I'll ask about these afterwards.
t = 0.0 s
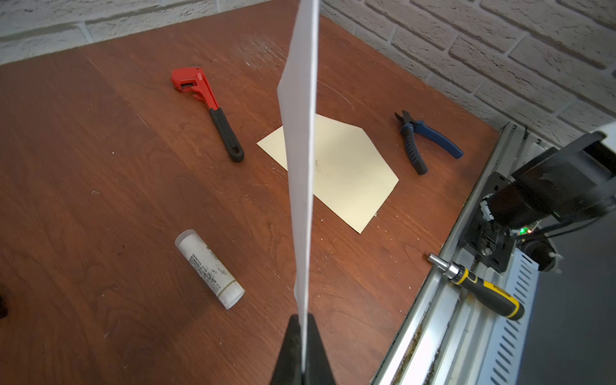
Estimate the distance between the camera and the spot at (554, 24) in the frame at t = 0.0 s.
418 mm
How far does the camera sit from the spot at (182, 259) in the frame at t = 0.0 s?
265 mm
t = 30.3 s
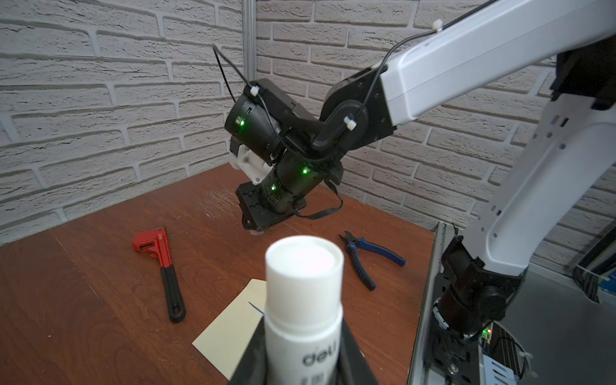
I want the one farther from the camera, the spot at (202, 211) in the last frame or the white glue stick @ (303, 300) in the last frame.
the spot at (202, 211) in the last frame
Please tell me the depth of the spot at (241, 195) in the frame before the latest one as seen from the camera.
320 mm
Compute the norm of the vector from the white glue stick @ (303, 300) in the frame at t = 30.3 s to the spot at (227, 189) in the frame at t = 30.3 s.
643 mm
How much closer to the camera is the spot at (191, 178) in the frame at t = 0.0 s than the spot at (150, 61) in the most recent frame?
226 mm
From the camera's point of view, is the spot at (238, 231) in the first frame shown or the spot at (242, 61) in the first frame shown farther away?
the spot at (242, 61) in the first frame shown
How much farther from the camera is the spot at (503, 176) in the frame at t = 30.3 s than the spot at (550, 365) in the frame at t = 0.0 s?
233 mm
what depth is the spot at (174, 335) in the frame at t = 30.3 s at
323 mm
